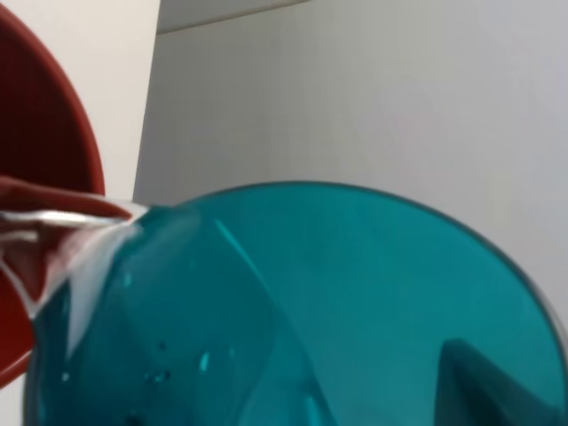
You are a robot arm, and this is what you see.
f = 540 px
Input: From this vantage point, how far off is the surface at (x=534, y=14), in cm?
Output: The camera sees the surface at (x=534, y=14) at a depth of 33.4 centimeters.
Input: Distance of the surface at (x=372, y=140) from the lens, in cm?
Output: The distance between the lens and the surface at (x=372, y=140) is 36.5 centimeters.
Input: Tell me the distance between the camera and the surface at (x=125, y=18). Use cm.
Output: Looking through the camera, the surface at (x=125, y=18) is about 26.7 centimeters away.
Input: Depth estimate for the surface at (x=302, y=106), please. Use cm.
Output: The camera is separated from the surface at (x=302, y=106) by 38.7 centimeters.
